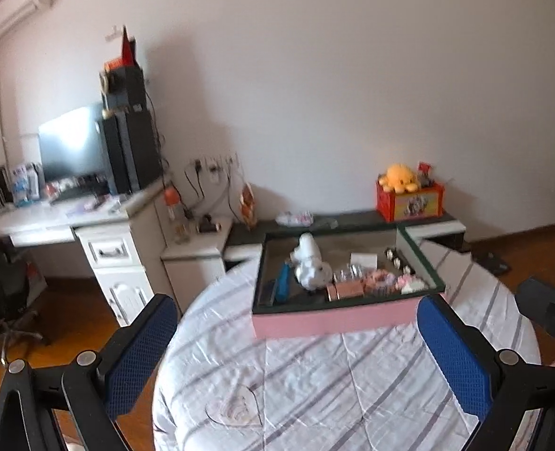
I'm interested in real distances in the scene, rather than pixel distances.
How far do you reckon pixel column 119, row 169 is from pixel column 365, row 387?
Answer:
49.1 inches
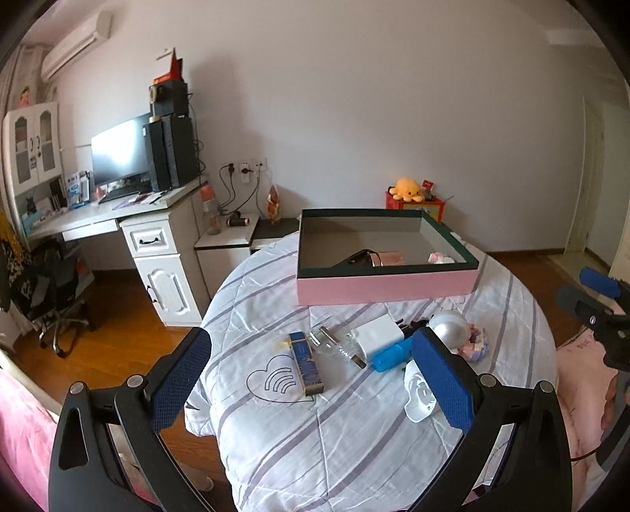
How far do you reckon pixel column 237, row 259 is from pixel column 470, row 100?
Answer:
72.3 inches
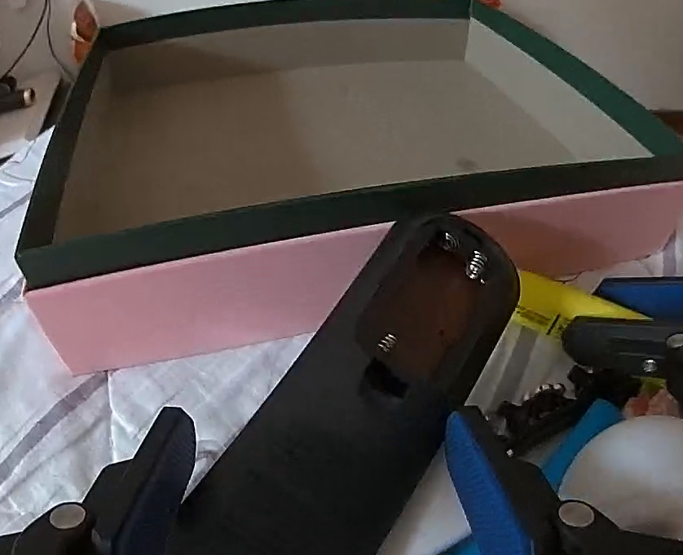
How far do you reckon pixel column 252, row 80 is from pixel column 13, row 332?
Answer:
9.3 inches
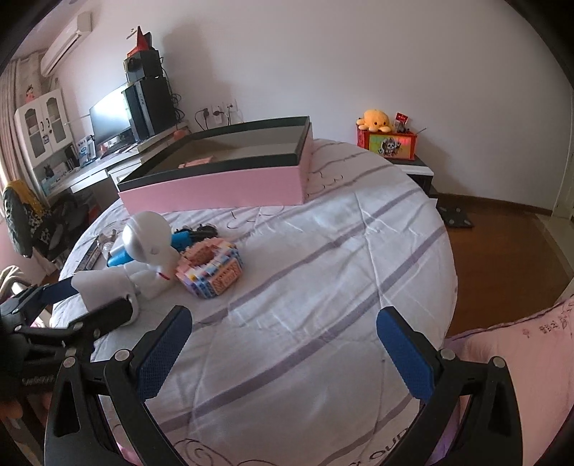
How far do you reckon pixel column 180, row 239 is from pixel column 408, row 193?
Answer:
10.1 inches
